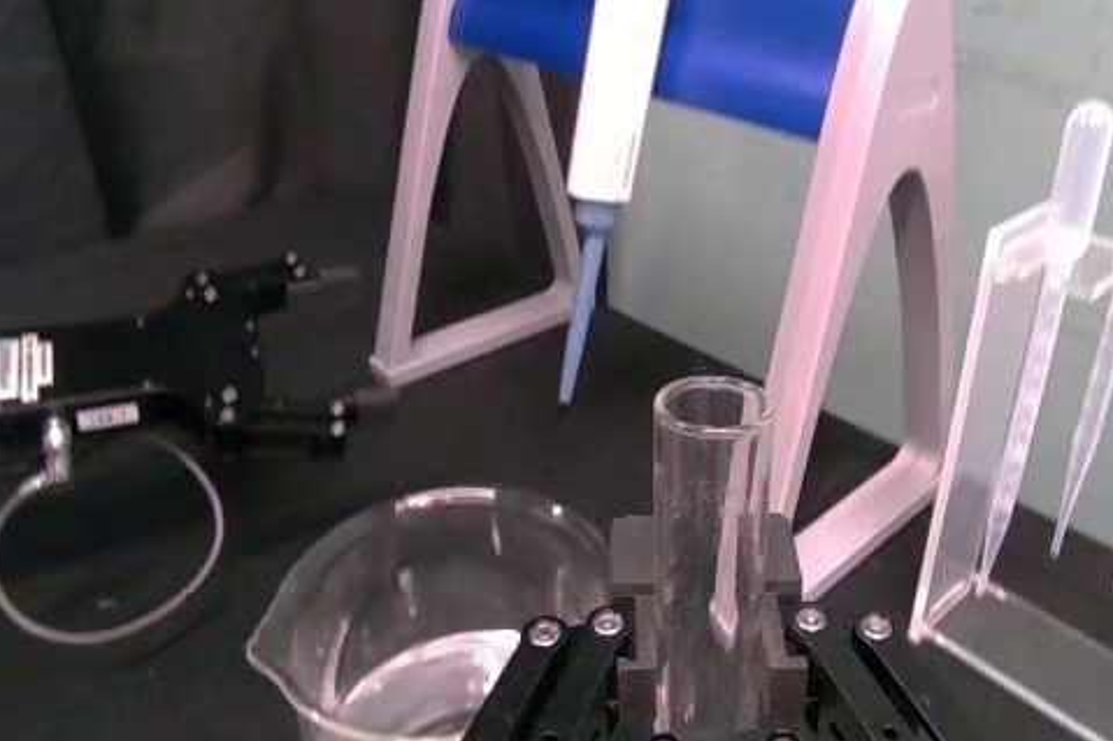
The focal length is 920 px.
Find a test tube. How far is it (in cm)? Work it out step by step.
Pixel: (707, 535)
Endpoints: (659, 553), (763, 555)
Size in the image = sqrt((763 - 659)^2 + (555 - 553)^2) = 104 px
Real size ≈ 1.6 cm
Distance = focal length * real size / size in the image = 920 * 1.6 / 104 = 14.2 cm
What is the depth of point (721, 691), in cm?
14.1
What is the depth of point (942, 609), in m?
0.39
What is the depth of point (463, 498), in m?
0.29
